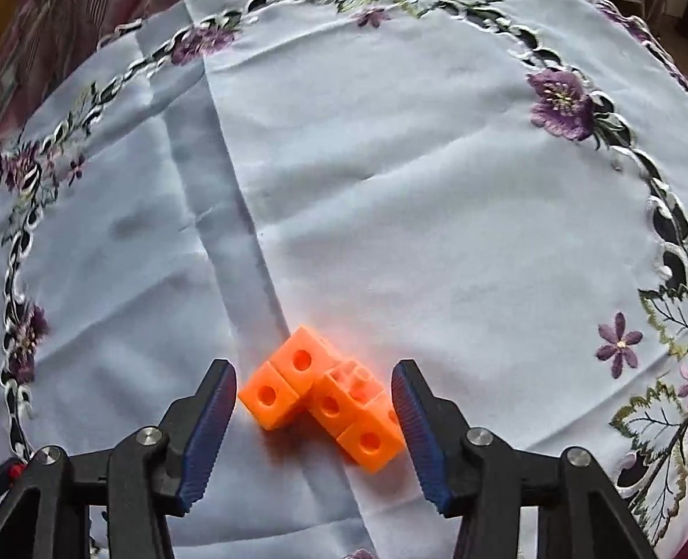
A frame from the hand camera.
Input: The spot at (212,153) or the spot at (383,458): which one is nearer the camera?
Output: spot at (383,458)
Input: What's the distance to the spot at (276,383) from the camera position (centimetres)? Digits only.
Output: 12.9
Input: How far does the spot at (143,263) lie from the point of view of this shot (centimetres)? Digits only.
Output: 18.1
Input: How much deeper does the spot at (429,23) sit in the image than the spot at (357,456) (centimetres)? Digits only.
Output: 8.8
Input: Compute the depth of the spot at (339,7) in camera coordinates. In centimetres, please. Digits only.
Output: 22.6
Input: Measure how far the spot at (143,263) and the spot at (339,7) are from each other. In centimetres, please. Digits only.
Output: 24.4
